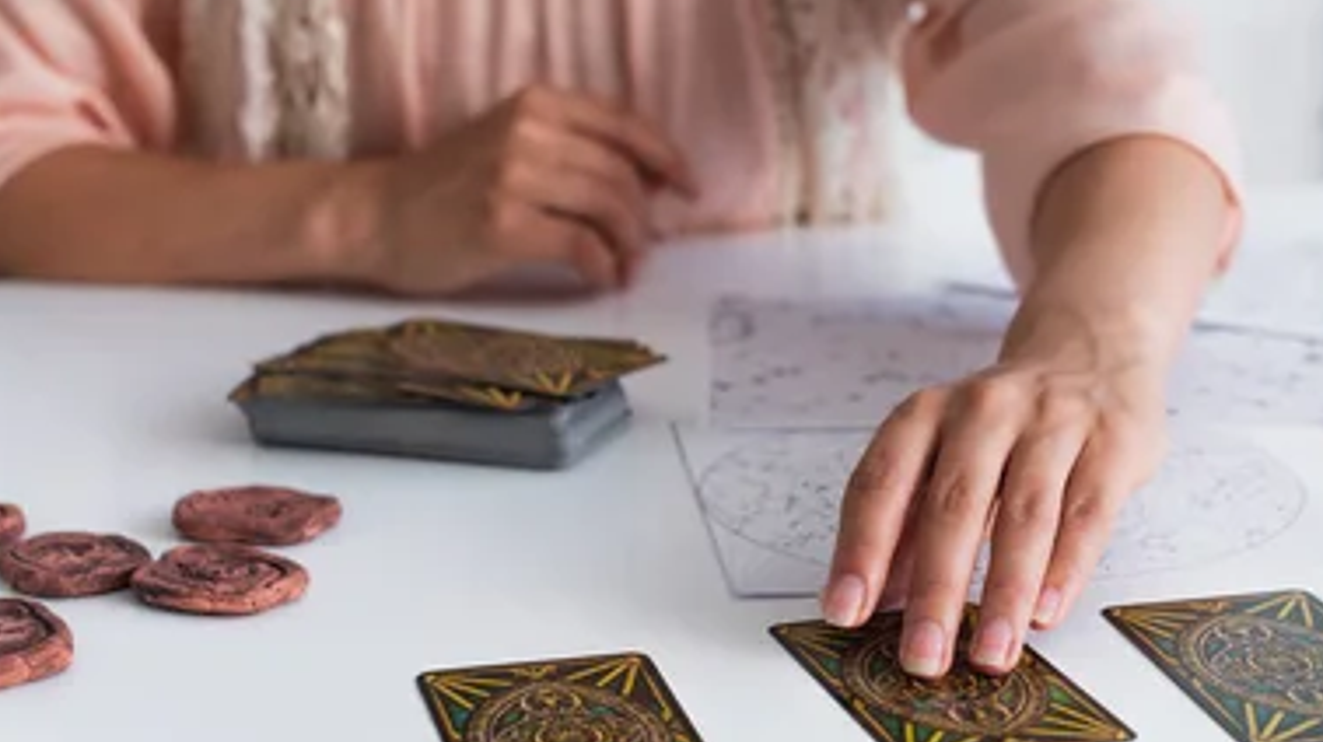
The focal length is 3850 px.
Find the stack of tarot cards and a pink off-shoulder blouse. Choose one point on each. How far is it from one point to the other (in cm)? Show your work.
Stack of tarot cards: at (446, 393), depth ≈ 143.1 cm
Pink off-shoulder blouse: at (526, 1), depth ≈ 184.1 cm
Offset across the image ≈ 18.4 cm
Depth offset = 184.1 - 143.1 = 41.0 cm
Total distance = sqrt(offset across the image^2 + depth offset^2) = sqrt(18.4^2 + 41.0^2) = 44.9 cm
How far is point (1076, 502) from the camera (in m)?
1.32
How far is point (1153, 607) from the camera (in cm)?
130.0
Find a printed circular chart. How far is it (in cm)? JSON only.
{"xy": [1142, 540], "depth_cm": 135.9}
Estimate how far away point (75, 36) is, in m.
1.79
